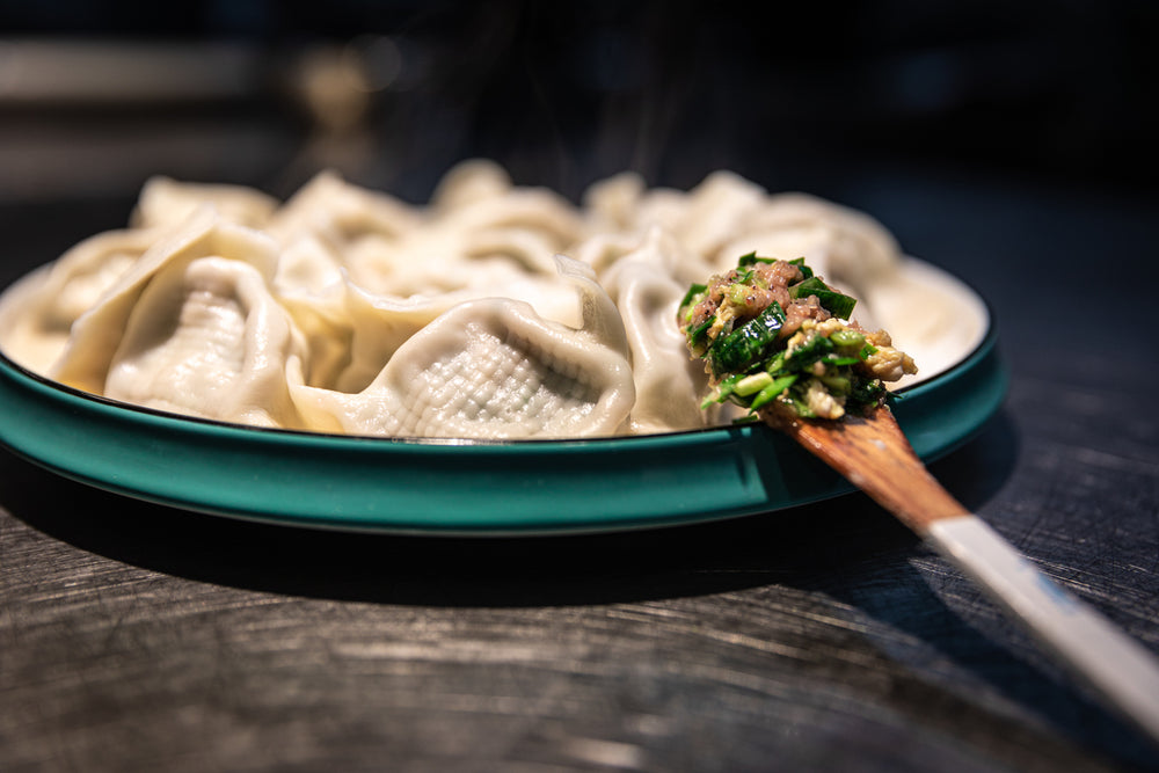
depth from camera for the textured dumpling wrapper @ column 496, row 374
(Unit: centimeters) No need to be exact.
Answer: 26 centimeters
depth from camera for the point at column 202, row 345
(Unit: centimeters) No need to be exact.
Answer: 28 centimeters
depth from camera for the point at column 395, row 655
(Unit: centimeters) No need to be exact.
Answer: 23 centimeters
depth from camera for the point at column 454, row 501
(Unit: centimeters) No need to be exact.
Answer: 23 centimeters
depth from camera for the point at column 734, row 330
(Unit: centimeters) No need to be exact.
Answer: 25 centimeters
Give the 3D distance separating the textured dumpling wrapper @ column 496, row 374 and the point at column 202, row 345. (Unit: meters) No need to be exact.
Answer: 0.07 meters
